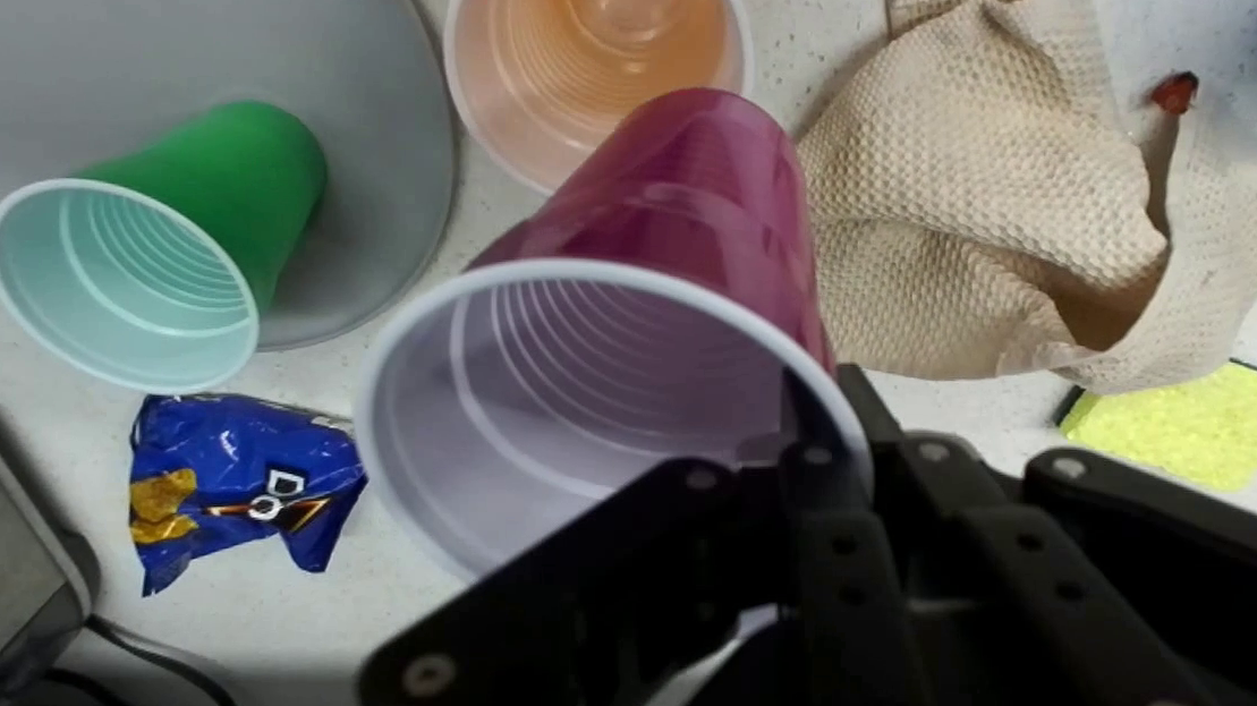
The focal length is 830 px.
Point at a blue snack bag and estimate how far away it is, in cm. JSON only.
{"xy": [247, 474], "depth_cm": 47.0}
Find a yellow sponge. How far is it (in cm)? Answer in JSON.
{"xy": [1205, 428], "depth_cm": 43.6}
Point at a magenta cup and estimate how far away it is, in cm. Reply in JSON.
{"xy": [585, 364], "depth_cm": 20.1}
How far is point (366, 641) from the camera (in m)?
0.593
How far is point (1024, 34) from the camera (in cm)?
31.4
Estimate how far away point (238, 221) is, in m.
0.303
